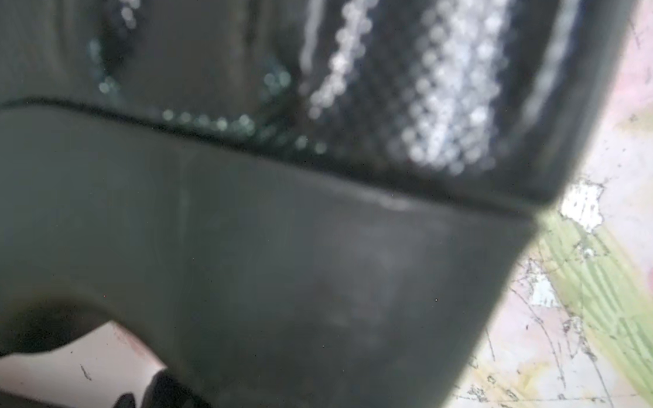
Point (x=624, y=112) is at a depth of 26.3 cm.
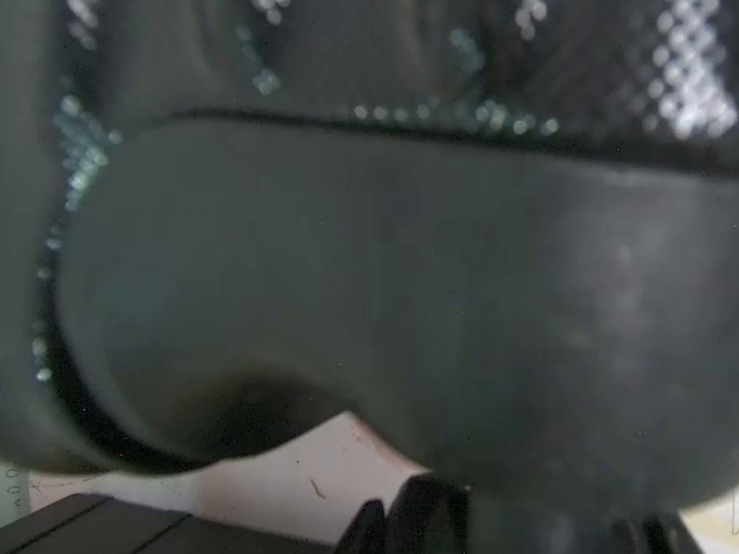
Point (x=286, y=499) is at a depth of 38.4 cm.
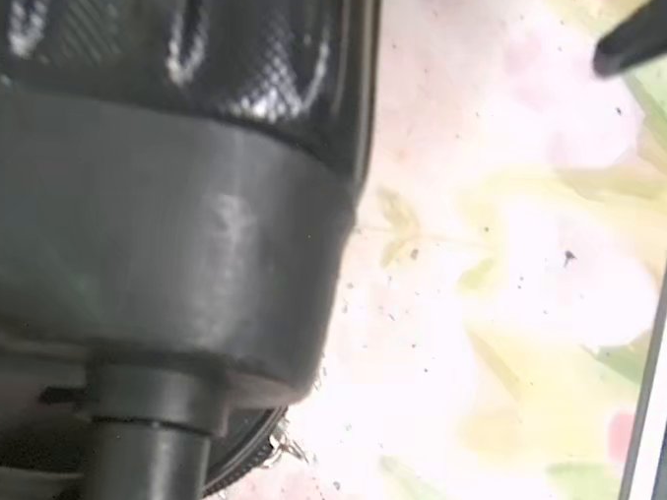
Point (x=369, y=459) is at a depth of 29.4 cm.
